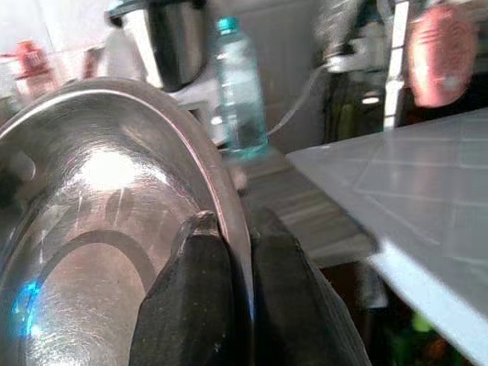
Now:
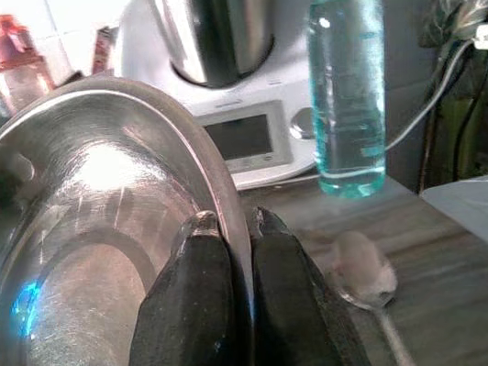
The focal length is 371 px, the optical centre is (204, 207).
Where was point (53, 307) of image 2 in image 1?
moved
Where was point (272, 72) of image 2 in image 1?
[202, 83]
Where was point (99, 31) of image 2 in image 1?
[88, 51]
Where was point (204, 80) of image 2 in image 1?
[161, 86]
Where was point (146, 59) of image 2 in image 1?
[122, 72]
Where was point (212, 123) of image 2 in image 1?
hidden
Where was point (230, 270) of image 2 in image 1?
on the gripper
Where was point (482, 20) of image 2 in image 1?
[338, 54]
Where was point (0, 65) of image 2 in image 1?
[22, 74]
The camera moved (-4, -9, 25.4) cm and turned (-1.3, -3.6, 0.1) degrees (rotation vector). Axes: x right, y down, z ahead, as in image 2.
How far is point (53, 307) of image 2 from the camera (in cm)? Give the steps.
Same point in image 1: it moved, so can't triangulate
Depth by eye ≈ 16.5 cm
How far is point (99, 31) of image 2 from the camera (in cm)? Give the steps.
Same point in image 1: (88, 51)
Lens distortion: small
With the camera's turn undone = (88, 51) rotated by (1.3, 3.6, -0.1) degrees = (112, 44)
Disparity in x = 112 − 99 = 13 px
Pixels from centre = 112 − 204 = -92 px
Depth = (focal length × move right − pixels from centre × move ahead) / disparity = (371 × (-4) − (-92) × 25.4) / 13 = (-1484 − (-2336.8)) / 13 = 852.8 / 13 = 65.6 cm
